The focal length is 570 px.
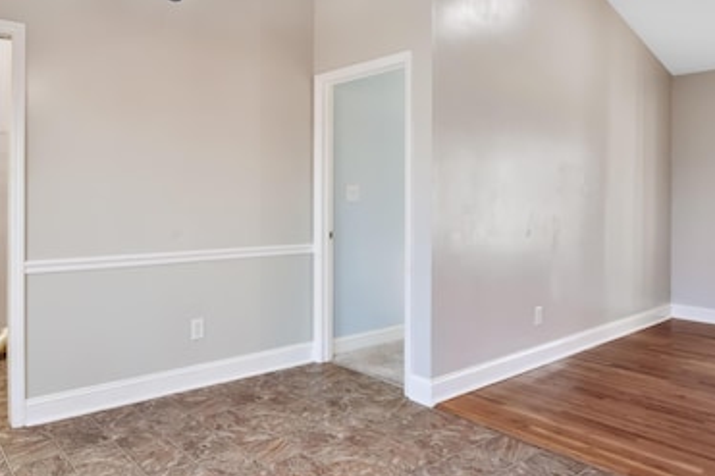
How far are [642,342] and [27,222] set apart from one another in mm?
4609

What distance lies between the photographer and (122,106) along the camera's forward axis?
3085 mm

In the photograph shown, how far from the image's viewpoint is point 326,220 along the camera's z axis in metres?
3.99

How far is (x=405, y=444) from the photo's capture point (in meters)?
2.89

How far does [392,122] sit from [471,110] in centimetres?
114

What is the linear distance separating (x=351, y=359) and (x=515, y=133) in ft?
6.31

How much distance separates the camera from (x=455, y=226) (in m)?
3.47

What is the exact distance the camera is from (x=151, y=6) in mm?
3138

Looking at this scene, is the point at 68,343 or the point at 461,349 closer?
the point at 68,343

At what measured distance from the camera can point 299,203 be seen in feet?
12.9

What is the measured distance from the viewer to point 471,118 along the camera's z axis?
3.51 metres

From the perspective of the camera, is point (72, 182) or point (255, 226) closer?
point (72, 182)

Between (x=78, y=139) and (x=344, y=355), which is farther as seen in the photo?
(x=344, y=355)

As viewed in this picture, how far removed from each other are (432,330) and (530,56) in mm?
2005

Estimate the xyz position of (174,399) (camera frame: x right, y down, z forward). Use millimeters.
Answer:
(-1069, 929, 3324)

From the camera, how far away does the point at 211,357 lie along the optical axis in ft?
11.7

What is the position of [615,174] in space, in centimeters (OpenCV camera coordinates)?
(211, -54, 495)

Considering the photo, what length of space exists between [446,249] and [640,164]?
285 cm

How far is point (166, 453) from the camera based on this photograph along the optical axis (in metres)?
2.69

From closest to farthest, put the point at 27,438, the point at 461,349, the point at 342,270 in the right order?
the point at 27,438
the point at 461,349
the point at 342,270

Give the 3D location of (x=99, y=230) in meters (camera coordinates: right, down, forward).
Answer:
(-1.43, -0.04, 3.07)

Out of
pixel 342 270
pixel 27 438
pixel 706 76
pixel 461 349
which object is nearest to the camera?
pixel 27 438

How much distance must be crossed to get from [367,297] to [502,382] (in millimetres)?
1186
